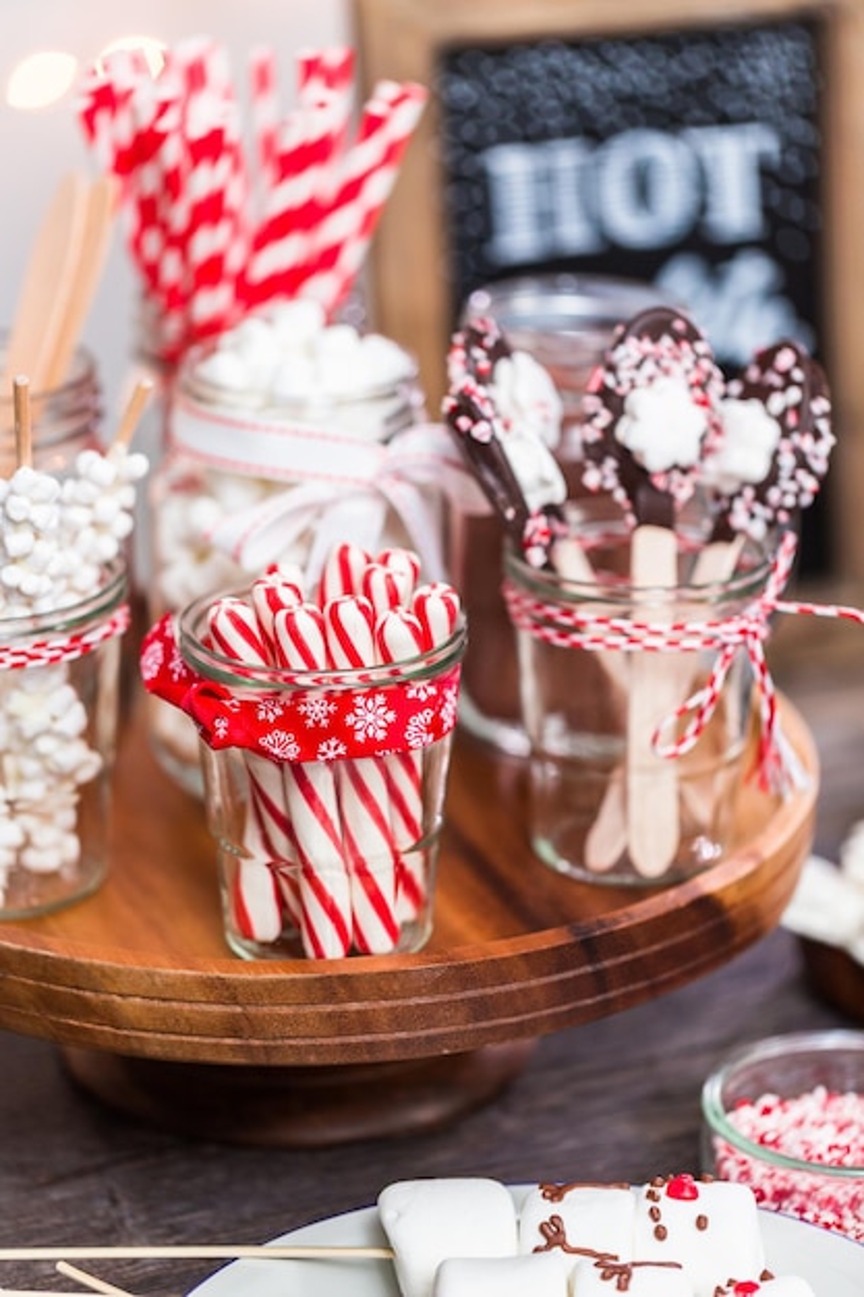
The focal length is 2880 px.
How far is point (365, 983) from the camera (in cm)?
84.0
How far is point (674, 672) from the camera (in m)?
0.890
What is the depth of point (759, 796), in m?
0.948
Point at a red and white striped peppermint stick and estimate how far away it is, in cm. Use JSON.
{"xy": [365, 790], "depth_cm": 83.7}
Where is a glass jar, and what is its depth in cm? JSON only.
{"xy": [475, 539], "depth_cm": 99.5}
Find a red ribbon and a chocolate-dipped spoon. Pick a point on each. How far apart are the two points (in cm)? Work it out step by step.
Red ribbon: at (299, 707), depth ~ 81.6 cm
Chocolate-dipped spoon: at (649, 490), depth ~ 88.1 cm
Offset across the image ~ 12.3 cm
Depth offset = 88.1 - 81.6 = 6.5 cm
Straight-line distance = sqrt(offset across the image**2 + depth offset**2) = sqrt(12.3**2 + 6.5**2) = 13.9 cm
